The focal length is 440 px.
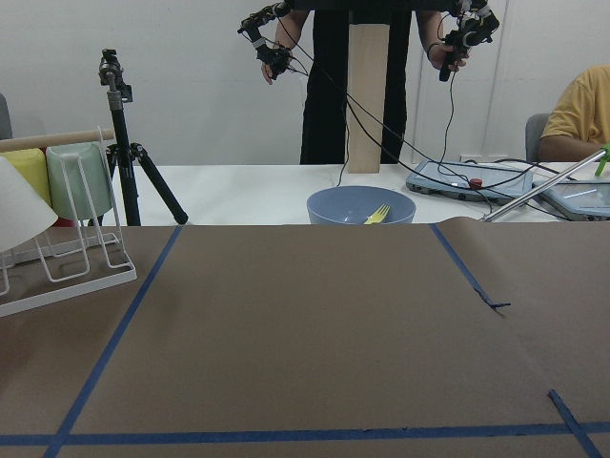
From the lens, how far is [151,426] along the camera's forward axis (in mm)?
349

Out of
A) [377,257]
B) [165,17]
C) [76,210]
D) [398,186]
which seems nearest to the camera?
[76,210]

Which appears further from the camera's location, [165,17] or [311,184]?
[165,17]

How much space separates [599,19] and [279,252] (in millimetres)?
2644

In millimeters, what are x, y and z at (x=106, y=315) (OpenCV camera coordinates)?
(-217, 91, 483)

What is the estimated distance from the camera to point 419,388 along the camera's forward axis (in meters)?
0.387

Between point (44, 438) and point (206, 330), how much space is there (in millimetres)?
165

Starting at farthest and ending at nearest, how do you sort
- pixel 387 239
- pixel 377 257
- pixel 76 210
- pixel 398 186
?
1. pixel 398 186
2. pixel 387 239
3. pixel 377 257
4. pixel 76 210

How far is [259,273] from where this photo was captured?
564 millimetres

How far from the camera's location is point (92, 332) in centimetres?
45.5

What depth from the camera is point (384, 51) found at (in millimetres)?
1158

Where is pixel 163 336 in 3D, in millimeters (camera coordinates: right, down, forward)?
(-144, 106, 451)

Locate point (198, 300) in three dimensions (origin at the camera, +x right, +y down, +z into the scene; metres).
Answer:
(-0.123, 0.079, 0.510)

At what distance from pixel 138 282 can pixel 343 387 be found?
29.4 cm

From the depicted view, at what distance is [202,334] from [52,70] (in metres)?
2.386

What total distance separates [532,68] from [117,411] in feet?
8.930

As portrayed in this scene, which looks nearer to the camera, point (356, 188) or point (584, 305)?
point (584, 305)

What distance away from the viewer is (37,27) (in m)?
2.196

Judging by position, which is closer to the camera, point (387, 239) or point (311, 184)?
point (387, 239)

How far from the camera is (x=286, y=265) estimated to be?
0.582 m

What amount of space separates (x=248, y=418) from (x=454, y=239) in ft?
1.371

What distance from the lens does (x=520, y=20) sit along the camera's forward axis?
2.333 meters

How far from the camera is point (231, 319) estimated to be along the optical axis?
47.6cm
